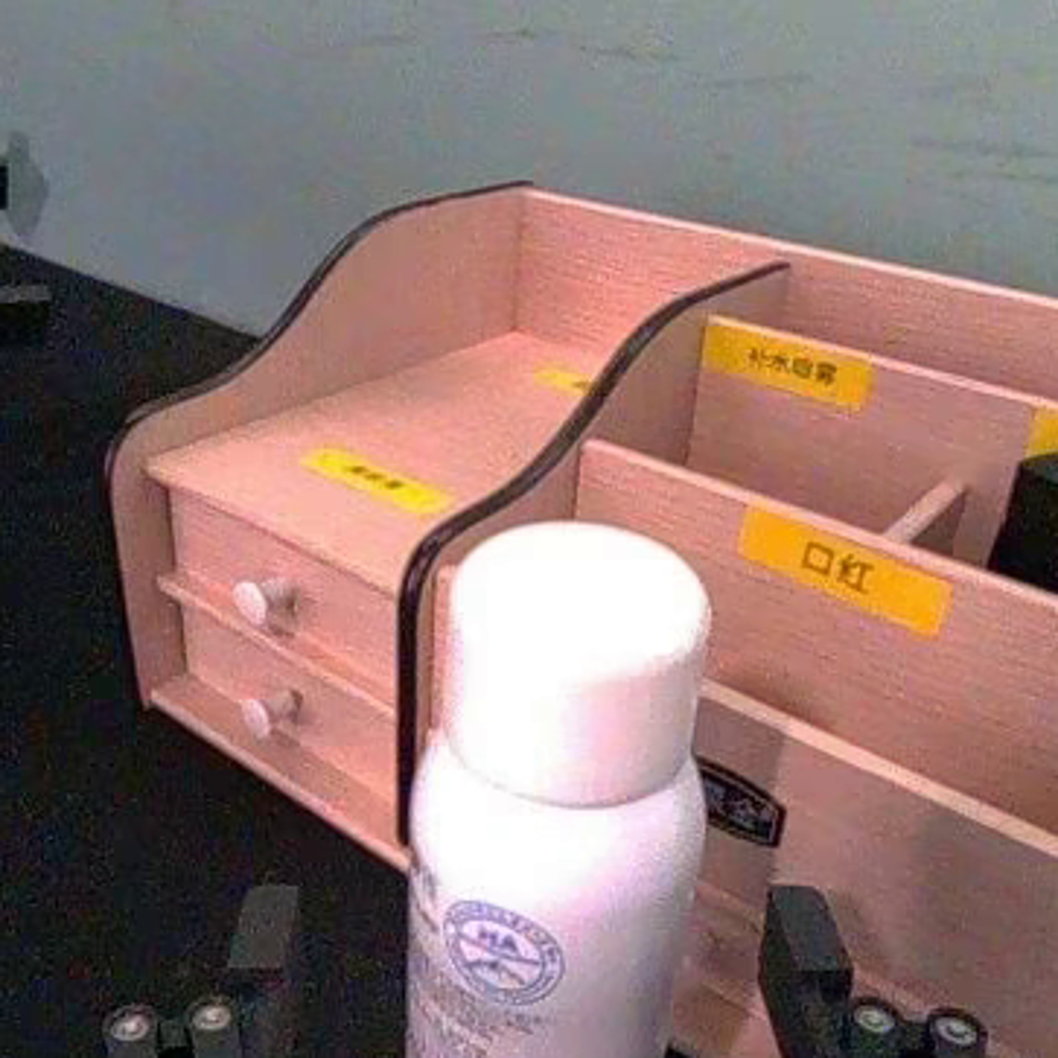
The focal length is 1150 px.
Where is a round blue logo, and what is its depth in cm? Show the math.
Location: (502, 954)
Edge pixels: (444, 926), (558, 984)
Apparent size = √((558 − 444)² + (984 − 926)²) = 128 px
Real size ≈ 1.8 cm
Depth = focal length × real size ÷ apparent size = 1150 × 1.8 ÷ 128 = 16.2 cm
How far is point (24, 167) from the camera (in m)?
0.797
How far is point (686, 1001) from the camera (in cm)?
26.2
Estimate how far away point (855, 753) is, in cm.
21.4
